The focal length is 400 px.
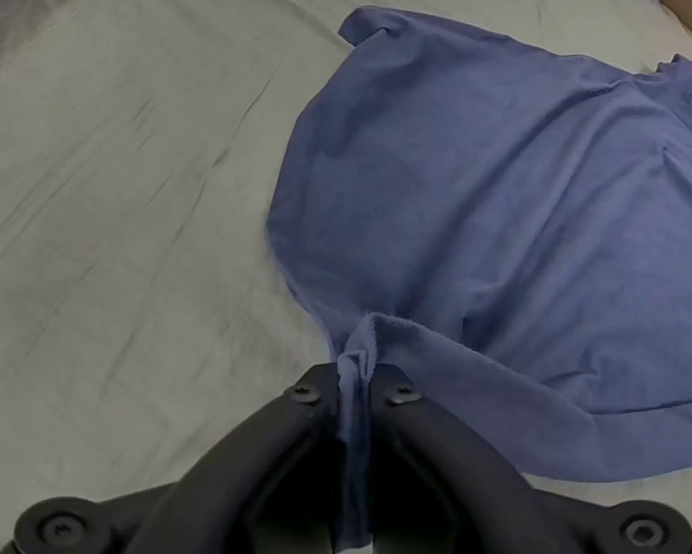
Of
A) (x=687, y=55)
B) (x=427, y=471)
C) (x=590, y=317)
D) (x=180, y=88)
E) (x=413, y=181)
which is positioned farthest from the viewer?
(x=687, y=55)

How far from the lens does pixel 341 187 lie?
0.253 metres

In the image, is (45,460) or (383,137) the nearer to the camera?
(45,460)

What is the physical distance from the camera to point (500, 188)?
262 millimetres

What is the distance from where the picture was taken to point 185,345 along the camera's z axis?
195 mm

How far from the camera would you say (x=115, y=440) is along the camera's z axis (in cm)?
16.6

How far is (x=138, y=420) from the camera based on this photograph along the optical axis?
0.569 ft

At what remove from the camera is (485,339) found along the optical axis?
0.214 meters

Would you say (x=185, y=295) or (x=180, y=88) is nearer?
(x=185, y=295)

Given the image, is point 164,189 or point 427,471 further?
point 164,189

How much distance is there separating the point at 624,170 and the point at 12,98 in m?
0.569

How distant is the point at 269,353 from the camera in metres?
0.199

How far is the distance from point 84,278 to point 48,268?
28 mm

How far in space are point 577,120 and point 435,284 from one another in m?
0.230

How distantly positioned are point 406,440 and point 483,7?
0.555 metres

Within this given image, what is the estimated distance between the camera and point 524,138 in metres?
0.287

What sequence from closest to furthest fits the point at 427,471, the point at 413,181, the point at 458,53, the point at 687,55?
the point at 427,471 < the point at 413,181 < the point at 458,53 < the point at 687,55

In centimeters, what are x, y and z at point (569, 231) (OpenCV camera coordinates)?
(15.4, -2.6, 24.9)

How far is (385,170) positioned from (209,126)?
13.5cm

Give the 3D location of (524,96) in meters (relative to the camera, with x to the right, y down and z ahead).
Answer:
(0.162, -0.157, 0.313)

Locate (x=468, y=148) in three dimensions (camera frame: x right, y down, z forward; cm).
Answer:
(9.1, -9.3, 27.8)

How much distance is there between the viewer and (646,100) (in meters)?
0.349

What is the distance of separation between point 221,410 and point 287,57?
0.296 meters
